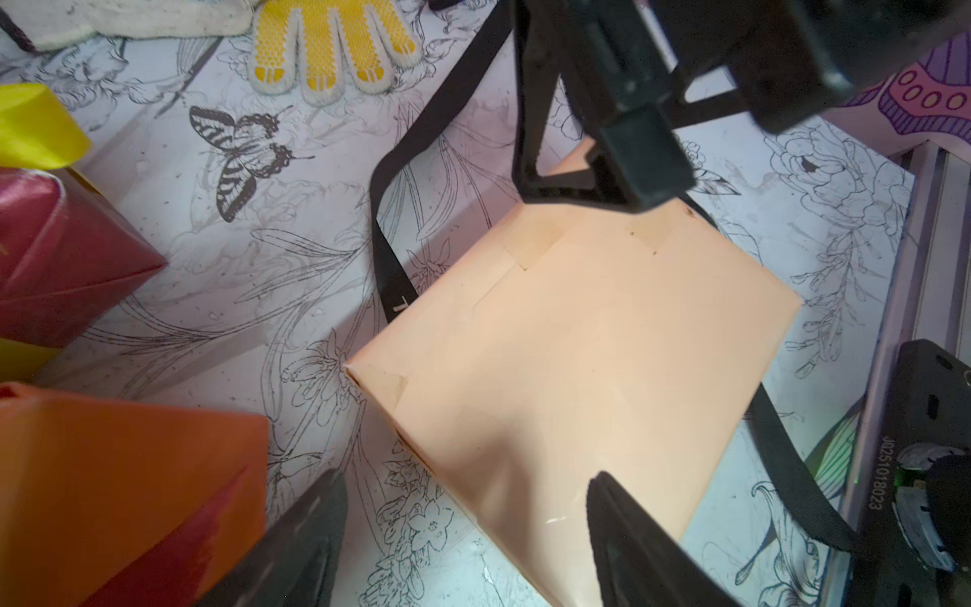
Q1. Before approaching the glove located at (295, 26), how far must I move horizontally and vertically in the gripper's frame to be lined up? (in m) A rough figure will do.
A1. 0.13m left and 0.14m up

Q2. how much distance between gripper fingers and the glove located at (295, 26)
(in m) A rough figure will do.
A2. 0.32m

